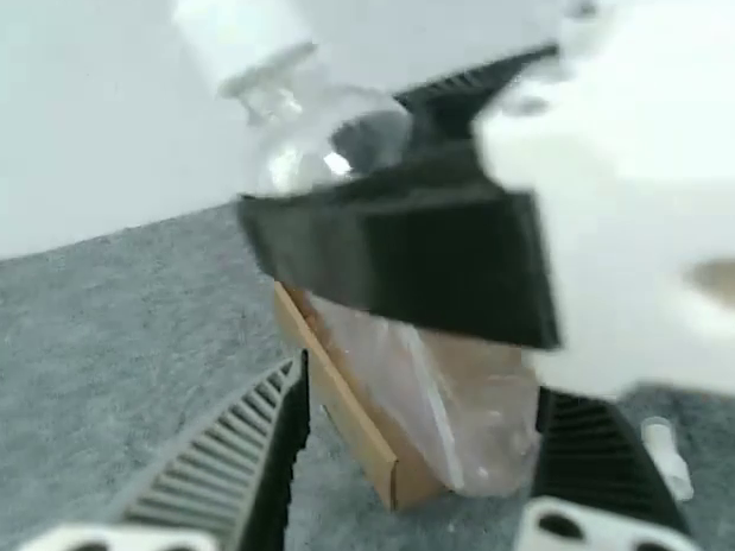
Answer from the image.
estimated depth of the spot at 537,31: 19.6 inches
estimated depth of the spot at 17,133: 14.8 inches
estimated depth of the spot at 127,139: 16.0 inches
estimated depth of the spot at 236,469: 3.4 inches
estimated depth of the spot at 106,12: 13.9 inches
estimated depth of the spot at 170,525: 3.0 inches
depth of the spot at 613,442: 3.6 inches
distance from the spot at 537,31 to the spot at 613,442: 19.4 inches
